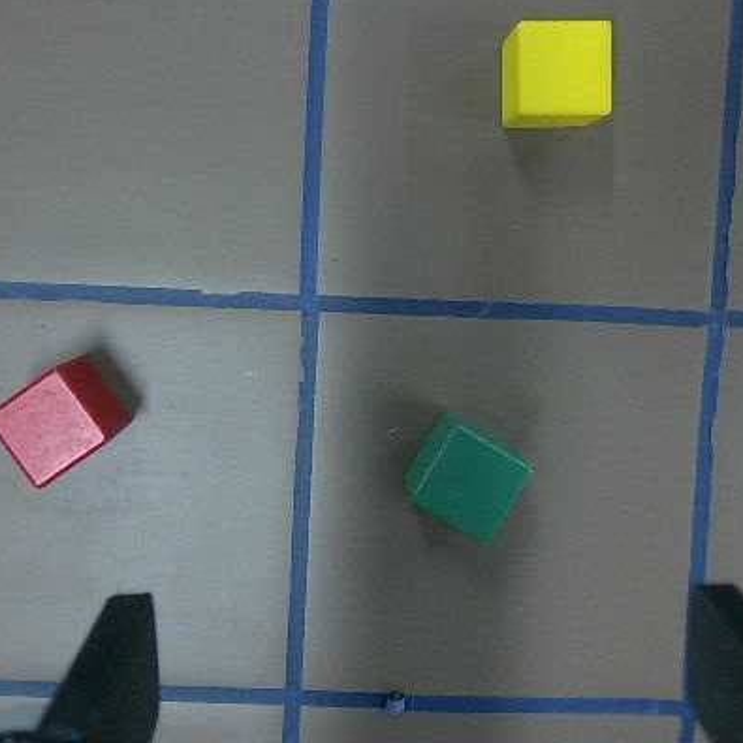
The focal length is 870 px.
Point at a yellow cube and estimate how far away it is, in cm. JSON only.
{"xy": [553, 61], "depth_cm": 45.6}
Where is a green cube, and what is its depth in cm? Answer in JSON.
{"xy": [465, 478], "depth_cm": 46.6}
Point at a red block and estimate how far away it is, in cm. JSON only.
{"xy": [64, 414], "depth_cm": 46.2}
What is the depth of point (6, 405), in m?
0.462
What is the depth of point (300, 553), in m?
0.519
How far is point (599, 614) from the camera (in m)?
0.525
